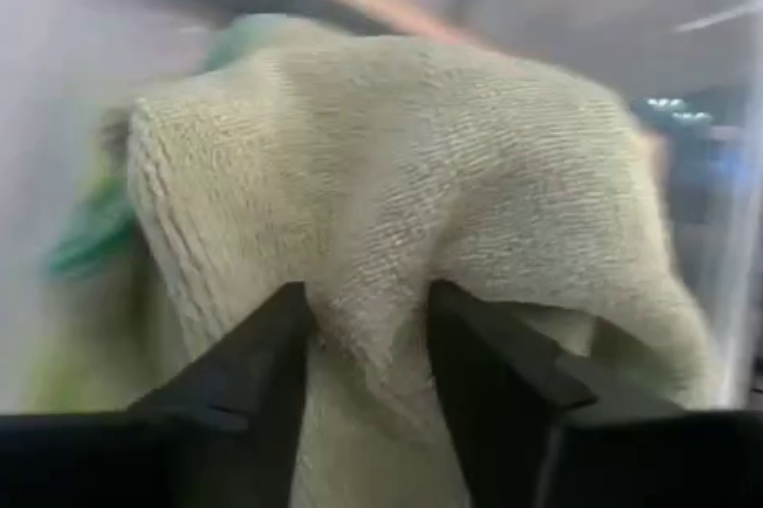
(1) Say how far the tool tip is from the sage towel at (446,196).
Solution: 1.0 inches
